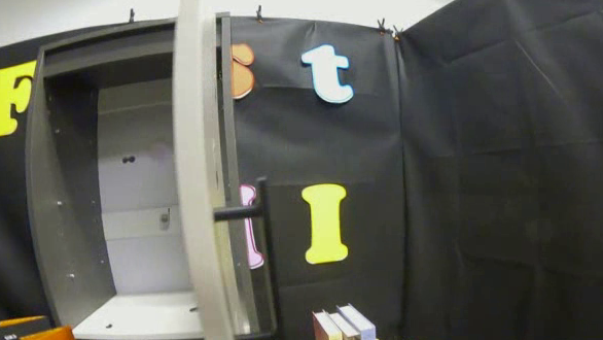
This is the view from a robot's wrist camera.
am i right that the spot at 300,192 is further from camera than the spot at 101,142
yep

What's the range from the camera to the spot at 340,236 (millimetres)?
roughly 1004 mm

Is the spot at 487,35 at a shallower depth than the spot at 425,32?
yep

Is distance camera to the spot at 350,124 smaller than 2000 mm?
yep

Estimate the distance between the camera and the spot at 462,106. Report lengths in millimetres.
roughly 855 mm

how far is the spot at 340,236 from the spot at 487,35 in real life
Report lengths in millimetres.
roughly 819 mm

